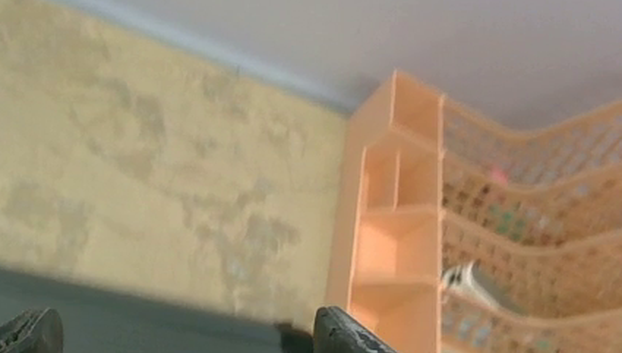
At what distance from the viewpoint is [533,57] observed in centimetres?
72.4

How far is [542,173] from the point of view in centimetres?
77.8

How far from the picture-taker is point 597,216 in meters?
0.713

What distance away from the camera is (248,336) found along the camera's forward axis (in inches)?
16.92

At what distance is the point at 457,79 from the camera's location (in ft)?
2.458

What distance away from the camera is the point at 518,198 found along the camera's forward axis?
73.0cm

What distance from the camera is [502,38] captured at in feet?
2.299

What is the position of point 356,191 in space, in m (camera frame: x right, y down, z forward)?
(0.044, 0.016, 0.661)

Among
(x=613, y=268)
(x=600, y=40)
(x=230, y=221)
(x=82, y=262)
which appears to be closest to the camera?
(x=82, y=262)

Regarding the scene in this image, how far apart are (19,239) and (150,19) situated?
0.295 metres

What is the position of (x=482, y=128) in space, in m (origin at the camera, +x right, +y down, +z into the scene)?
(0.187, -0.053, 0.743)

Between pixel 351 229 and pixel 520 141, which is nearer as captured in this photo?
pixel 351 229

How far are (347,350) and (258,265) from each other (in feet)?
1.574

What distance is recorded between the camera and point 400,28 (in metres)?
0.688

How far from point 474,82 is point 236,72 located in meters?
0.271

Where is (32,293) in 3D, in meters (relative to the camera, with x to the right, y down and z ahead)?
(-0.171, 0.072, 0.364)

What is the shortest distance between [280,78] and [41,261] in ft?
1.182

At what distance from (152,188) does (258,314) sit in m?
0.150

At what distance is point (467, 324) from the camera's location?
24.67 inches

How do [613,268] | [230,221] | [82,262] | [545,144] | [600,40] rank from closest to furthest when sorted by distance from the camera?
1. [82,262]
2. [230,221]
3. [613,268]
4. [600,40]
5. [545,144]

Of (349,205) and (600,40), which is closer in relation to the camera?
(349,205)

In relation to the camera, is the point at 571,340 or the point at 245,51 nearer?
the point at 571,340
